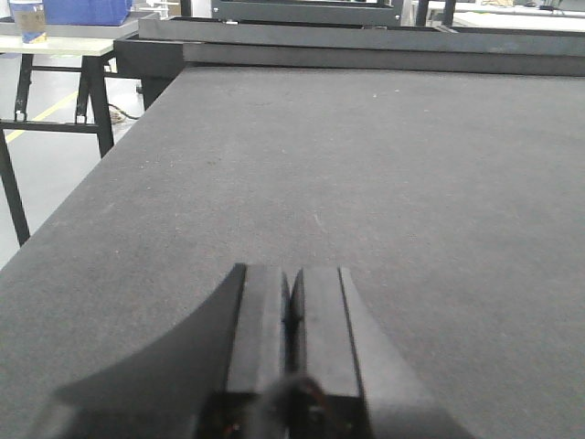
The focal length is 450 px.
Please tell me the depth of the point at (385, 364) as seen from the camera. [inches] I'd say 3.2 inches.
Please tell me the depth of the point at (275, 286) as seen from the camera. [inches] I'd say 4.0 inches.
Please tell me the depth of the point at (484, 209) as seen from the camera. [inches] I'd say 16.7 inches.
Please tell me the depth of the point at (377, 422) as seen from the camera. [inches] I'd say 2.5 inches.
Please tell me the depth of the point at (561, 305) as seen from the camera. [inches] I'd say 11.8 inches.
